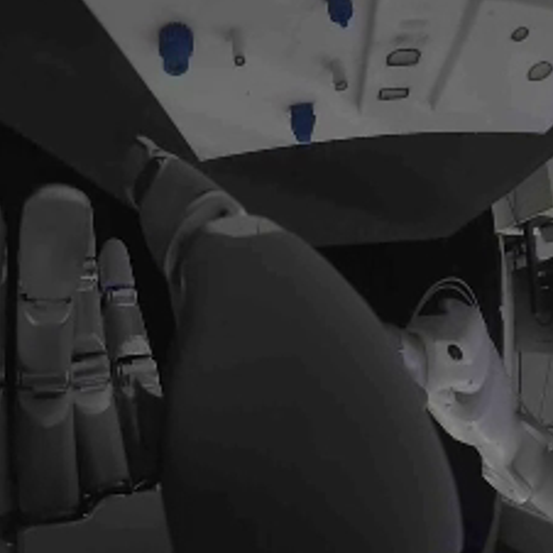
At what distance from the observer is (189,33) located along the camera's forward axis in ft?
0.579

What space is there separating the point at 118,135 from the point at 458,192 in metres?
0.468

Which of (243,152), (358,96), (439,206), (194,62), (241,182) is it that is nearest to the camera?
(194,62)

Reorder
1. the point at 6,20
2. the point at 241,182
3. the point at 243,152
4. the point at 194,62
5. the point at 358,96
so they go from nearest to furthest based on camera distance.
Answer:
the point at 6,20, the point at 194,62, the point at 358,96, the point at 243,152, the point at 241,182

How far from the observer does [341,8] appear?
6.39 inches

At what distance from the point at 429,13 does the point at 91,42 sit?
0.213 metres

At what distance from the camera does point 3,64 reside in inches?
6.27

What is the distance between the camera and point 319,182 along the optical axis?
0.434 metres

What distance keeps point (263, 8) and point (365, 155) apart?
219 mm

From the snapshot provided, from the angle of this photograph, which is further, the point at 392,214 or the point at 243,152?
the point at 392,214

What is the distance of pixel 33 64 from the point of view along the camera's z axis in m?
0.171

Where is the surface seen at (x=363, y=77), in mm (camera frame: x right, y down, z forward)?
(70, -118, 233)

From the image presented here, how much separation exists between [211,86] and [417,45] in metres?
0.151

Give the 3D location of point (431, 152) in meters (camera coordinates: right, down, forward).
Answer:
(0.183, -0.112, 0.360)

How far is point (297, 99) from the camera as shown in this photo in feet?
0.861

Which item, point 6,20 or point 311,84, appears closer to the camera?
point 6,20

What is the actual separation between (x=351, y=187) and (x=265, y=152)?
0.509 feet

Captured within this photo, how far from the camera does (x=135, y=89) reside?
22.5 centimetres

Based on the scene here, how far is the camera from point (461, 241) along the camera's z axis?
1479 mm

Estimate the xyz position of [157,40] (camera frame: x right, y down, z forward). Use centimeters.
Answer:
(-7.0, -12.5, 18.3)

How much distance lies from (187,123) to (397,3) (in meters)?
0.191

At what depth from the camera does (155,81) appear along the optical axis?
8.64 inches

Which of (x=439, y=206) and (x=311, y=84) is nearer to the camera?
(x=311, y=84)
